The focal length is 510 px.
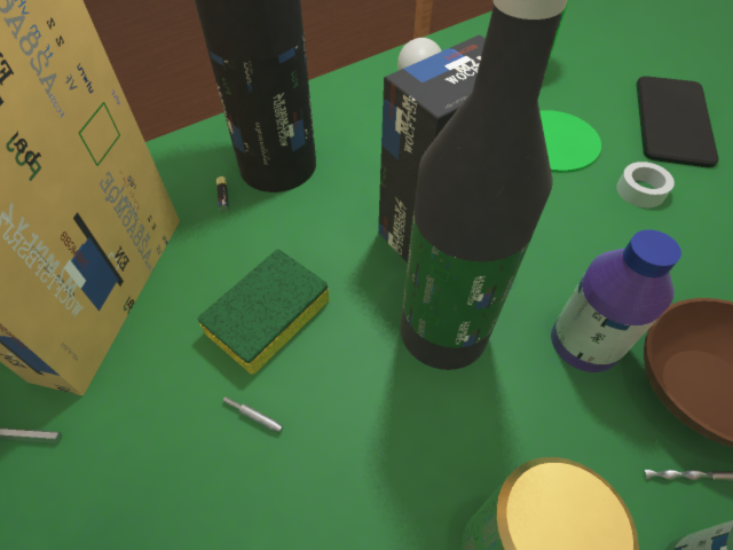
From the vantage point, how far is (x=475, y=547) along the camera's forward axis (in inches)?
11.93

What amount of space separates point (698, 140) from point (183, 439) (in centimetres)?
61.1

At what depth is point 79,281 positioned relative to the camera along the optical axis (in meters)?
0.384

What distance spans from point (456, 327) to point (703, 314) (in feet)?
0.712

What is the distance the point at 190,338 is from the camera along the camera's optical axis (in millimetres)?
445

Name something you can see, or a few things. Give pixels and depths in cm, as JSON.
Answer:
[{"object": "battery", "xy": [222, 194], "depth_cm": 53.5}, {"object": "bottle", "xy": [616, 301], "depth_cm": 36.0}, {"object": "phone", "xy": [676, 122], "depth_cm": 60.5}]

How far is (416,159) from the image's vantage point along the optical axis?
15.46 inches

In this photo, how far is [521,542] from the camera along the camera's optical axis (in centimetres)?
24.7

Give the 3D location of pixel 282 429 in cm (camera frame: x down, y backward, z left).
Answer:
(12.1, -39.7, 6.7)

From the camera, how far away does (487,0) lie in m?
2.066

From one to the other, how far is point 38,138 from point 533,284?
414mm

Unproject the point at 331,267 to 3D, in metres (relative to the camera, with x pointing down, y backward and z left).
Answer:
(-0.007, -0.492, 0.035)

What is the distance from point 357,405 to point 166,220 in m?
0.265

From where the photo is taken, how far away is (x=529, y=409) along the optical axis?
0.412 meters

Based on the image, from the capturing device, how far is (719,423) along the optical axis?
40.4 centimetres
